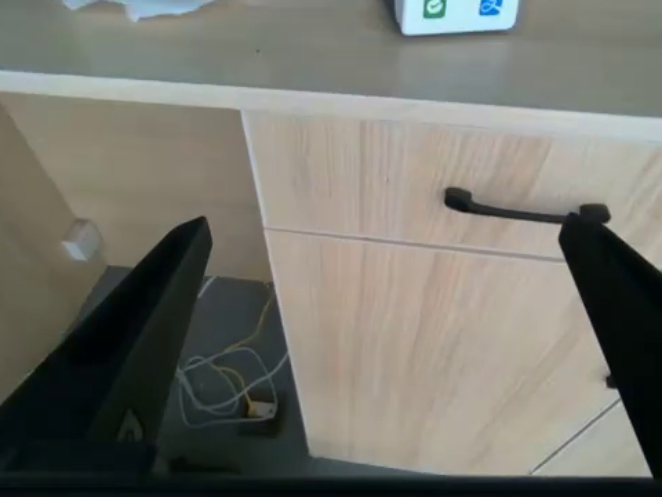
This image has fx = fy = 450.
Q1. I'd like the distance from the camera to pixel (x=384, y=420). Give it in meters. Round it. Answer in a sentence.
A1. The distance between the lens and pixel (x=384, y=420) is 0.78 m.

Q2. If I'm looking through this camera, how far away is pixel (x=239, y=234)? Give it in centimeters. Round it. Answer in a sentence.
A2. Along the camera's viewing axis, pixel (x=239, y=234) is 128 cm out.

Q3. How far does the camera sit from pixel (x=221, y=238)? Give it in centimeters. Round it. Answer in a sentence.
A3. Along the camera's viewing axis, pixel (x=221, y=238) is 130 cm out.

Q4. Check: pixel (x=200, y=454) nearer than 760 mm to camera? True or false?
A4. False

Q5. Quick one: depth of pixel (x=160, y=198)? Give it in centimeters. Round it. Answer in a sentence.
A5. The distance from the camera to pixel (x=160, y=198) is 121 cm.

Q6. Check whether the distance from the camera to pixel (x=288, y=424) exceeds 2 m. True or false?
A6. False

